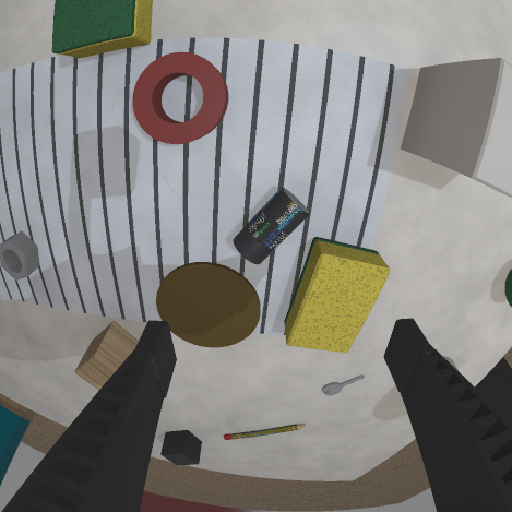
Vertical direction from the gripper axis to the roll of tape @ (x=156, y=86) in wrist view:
up
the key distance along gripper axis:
128 millimeters
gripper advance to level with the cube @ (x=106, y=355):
88 millimeters
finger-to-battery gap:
98 millimeters
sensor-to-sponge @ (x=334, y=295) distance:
204 millimeters
